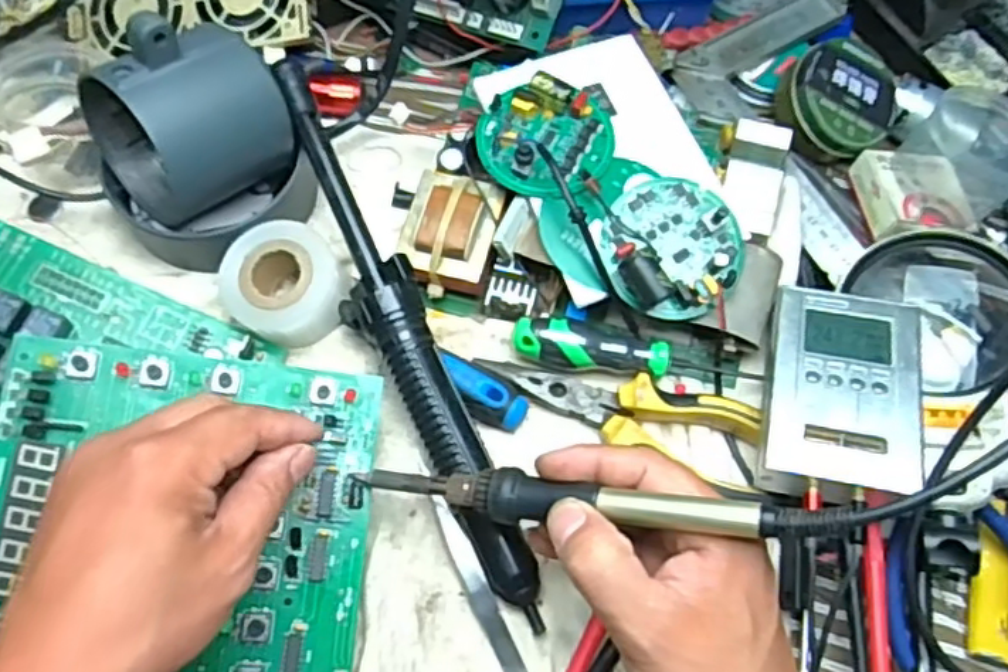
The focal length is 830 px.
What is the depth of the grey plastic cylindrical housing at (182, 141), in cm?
42.1
